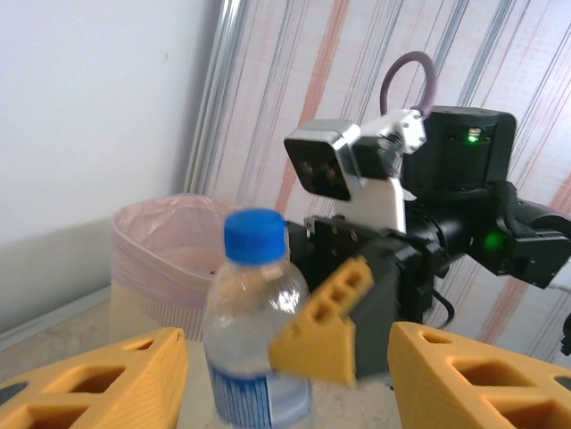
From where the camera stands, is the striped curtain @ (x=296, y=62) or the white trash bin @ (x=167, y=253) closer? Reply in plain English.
Pretty sure it's the white trash bin.

